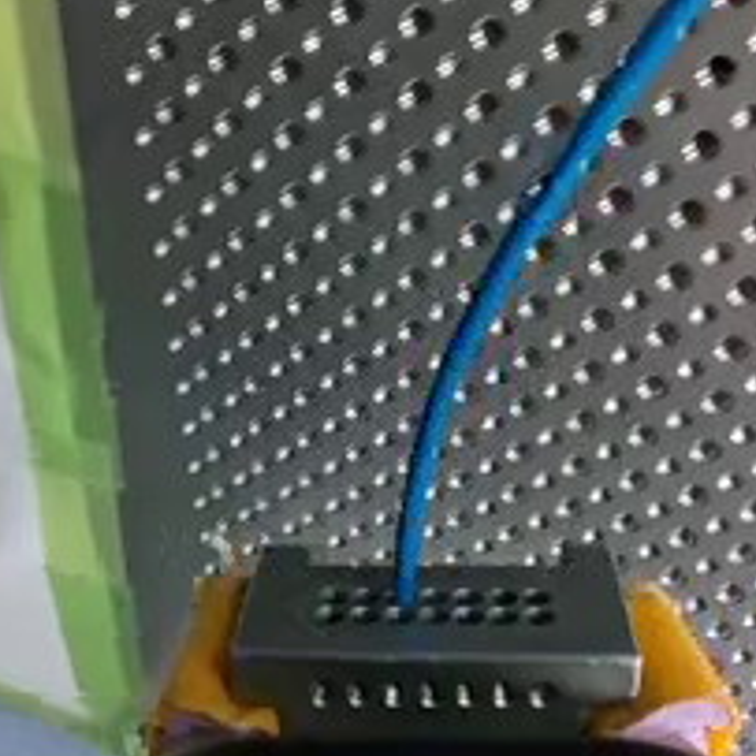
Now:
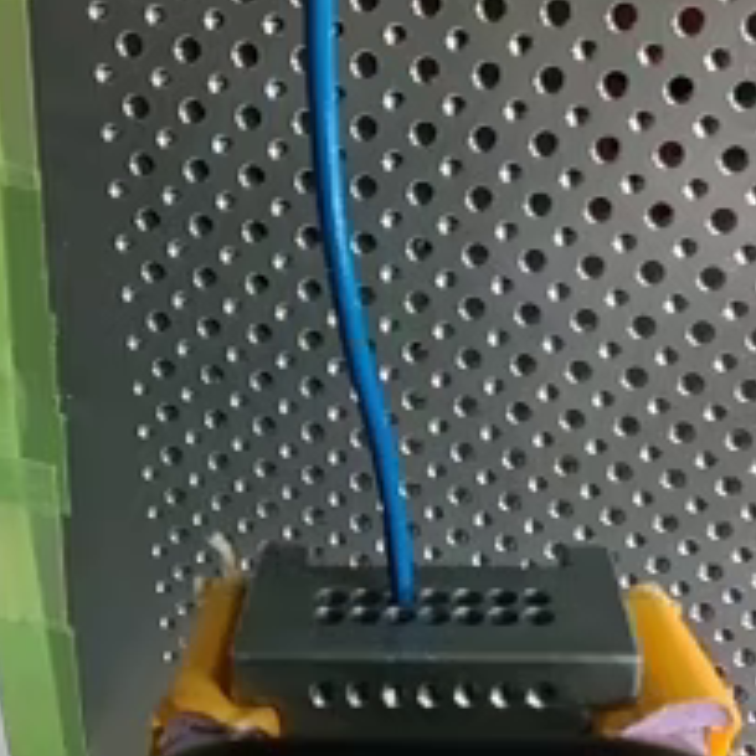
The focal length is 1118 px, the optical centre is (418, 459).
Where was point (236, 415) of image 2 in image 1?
[281, 424]
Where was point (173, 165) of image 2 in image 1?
[211, 177]
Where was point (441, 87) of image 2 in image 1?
[501, 127]
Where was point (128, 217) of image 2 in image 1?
[166, 224]
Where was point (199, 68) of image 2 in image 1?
[236, 80]
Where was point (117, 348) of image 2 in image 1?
[159, 348]
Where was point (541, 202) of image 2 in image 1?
[610, 258]
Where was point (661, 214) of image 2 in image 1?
[747, 285]
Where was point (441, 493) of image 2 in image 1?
[488, 528]
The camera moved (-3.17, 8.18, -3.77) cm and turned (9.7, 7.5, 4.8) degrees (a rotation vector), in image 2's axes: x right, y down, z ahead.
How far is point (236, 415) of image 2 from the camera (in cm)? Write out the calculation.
Match in image 1: (281, 424)
Lens distortion: small
With the camera's turn undone = (281, 424) rotated by (-9.7, -7.5, -4.8) degrees = (132, 634)
Disparity in y = 634 − 415 = 219 px
Pixels from centre = 634 − 459 = 175 px
Depth = (focal length × move down − pixels from centre × move ahead) ÷ disparity = (1118 × 8.18 − 175 × (-3.77)) ÷ 219 = (9145.24 − (-659.75)) ÷ 219 = 9804.99 ÷ 219 = 44.8 cm
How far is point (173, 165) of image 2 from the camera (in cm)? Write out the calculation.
Match in image 1: (211, 177)
Lens distortion: small
With the camera's turn undone = (211, 177) rotated by (-9.7, -7.5, -4.8) degrees = (47, 390)
Disparity in y = 390 − 165 = 225 px
Pixels from centre = 390 − 459 = -69 px
Depth = (focal length × move down − pixels from centre × move ahead) ÷ disparity = (1118 × 8.18 − (-69) × (-3.77)) ÷ 225 = (9145.24 − 260.13) ÷ 225 = 8885.11 ÷ 225 = 39.5 cm
